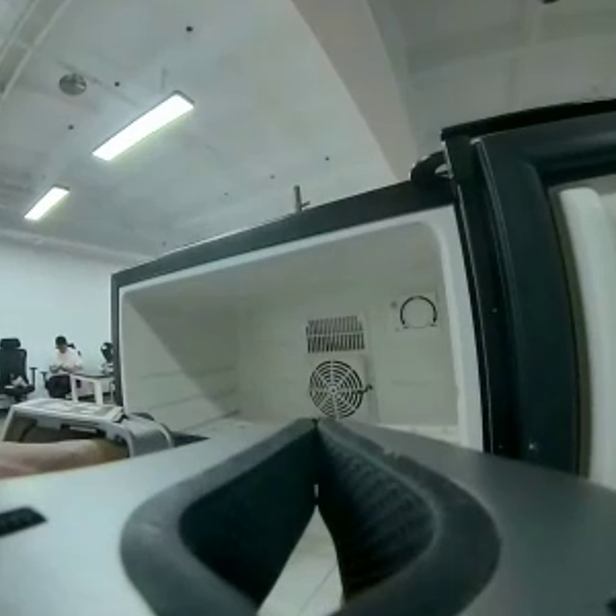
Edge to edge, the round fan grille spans 8 centimetres.
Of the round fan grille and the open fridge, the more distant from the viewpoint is the open fridge.
